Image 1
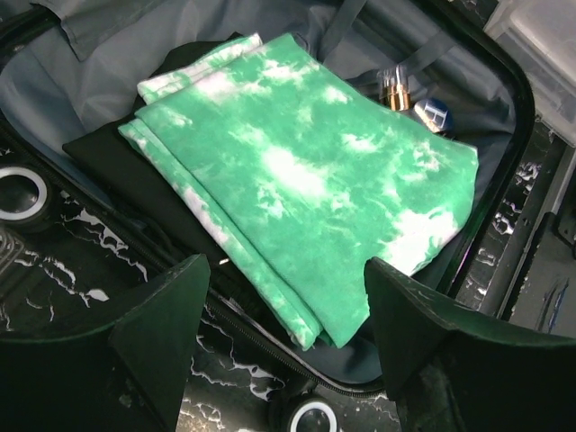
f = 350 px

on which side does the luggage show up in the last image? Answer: left
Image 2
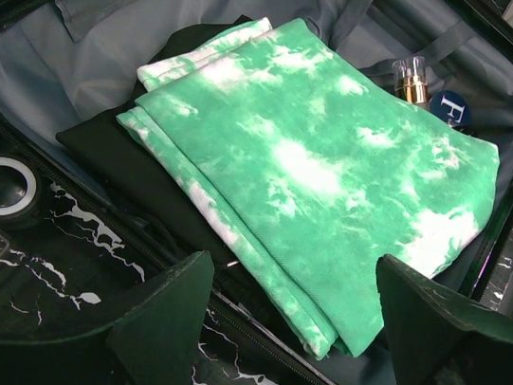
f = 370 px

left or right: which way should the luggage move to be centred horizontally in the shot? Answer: right
